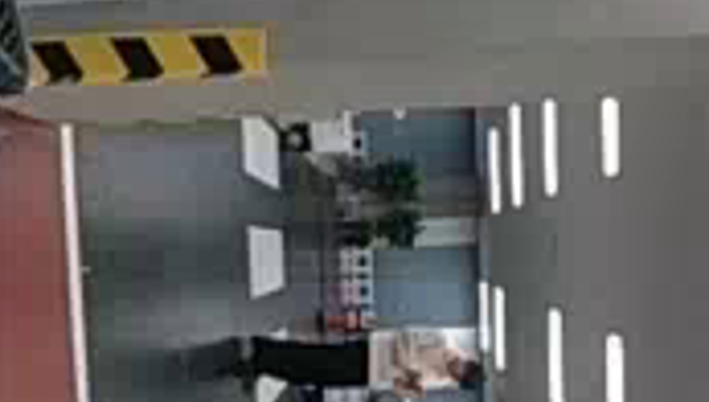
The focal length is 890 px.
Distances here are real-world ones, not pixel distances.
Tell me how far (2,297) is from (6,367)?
20.1 cm

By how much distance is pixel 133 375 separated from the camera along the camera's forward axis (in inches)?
146.94

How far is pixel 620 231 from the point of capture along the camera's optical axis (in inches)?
247.85

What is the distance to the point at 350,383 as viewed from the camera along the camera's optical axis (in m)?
6.03

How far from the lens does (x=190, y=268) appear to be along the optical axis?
4879 millimetres

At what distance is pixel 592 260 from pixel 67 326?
16.627 ft

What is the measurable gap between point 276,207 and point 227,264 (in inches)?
92.67

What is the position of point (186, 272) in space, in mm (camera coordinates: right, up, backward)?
(-906, -397, -4804)

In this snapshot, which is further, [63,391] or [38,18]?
[63,391]

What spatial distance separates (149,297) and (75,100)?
1715mm

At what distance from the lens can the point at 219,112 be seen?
2.77 meters

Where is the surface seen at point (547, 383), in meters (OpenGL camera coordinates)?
(1.939, -1.846, -8.767)

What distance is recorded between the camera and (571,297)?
7.92 metres

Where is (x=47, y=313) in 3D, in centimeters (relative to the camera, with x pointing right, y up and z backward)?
(-99.9, -37.1, -288.4)

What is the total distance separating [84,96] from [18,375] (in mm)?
856

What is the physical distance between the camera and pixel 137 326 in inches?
152.08

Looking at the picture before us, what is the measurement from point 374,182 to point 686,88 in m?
7.30

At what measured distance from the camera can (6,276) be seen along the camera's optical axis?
2.58 metres

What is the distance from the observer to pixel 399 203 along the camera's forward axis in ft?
32.57
